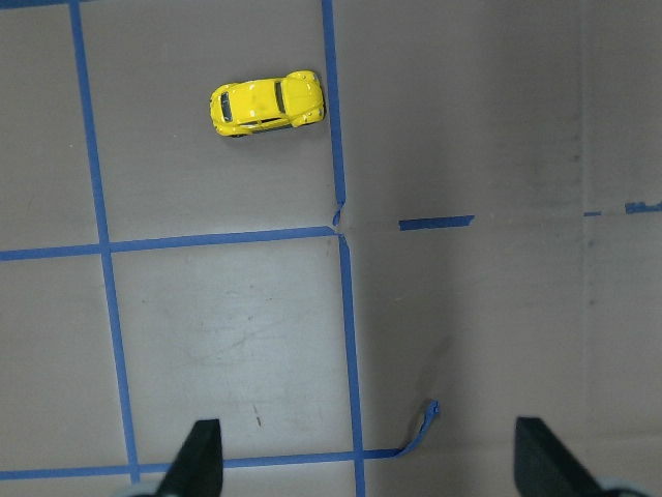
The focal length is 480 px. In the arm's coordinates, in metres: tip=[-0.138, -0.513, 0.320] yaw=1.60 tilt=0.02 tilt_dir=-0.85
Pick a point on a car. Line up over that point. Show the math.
Car: at (256, 106)
Going straight down, the gripper lands at: (351, 268)
Offset right in the picture ~ -0.086 m
Offset up in the picture ~ 0.155 m
Picture right, in the arm's axes = (cos(yaw), sin(yaw)) = (cos(1.60), sin(1.60)) = (-0.029, 1.000)
Picture up, in the arm's axes = (-sin(yaw), cos(yaw)) = (-1.000, -0.029)
Move = offset right * picture right + offset up * picture up = -0.086 * (-0.029, 1.000) + 0.155 * (-1.000, -0.029) = (-0.153, -0.090) m
Goal = tip + move = (-0.138, -0.513) + (-0.153, -0.090) = (-0.291, -0.603) m
Distance to move = sqrt((-0.153)**2 + (-0.090)**2) = 0.178 m
Lined up before moving (within 0.02 m)? 0.178 >= 0.02, so no
